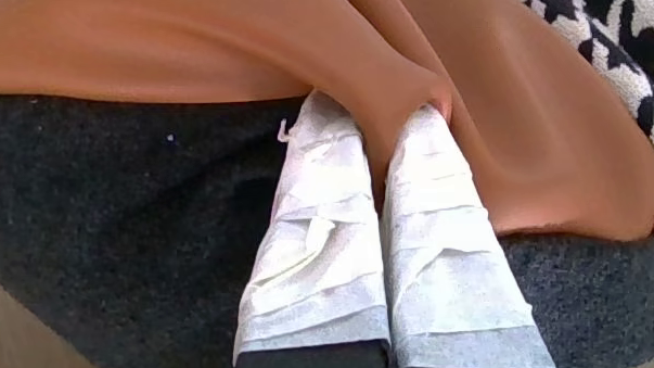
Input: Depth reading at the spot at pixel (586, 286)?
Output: Roughly 0.147 m.
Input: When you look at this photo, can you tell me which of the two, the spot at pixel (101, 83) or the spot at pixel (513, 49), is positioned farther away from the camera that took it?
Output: The spot at pixel (513, 49).
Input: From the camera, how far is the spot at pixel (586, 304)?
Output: Roughly 0.148 m.
